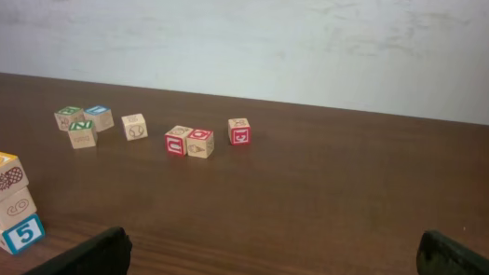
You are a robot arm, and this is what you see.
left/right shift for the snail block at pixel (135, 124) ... Left 8.3 inches.
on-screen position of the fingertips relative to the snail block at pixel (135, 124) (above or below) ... Below.
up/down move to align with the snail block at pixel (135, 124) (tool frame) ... Down 4.3 inches.
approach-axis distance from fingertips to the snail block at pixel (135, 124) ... 13.9 inches.
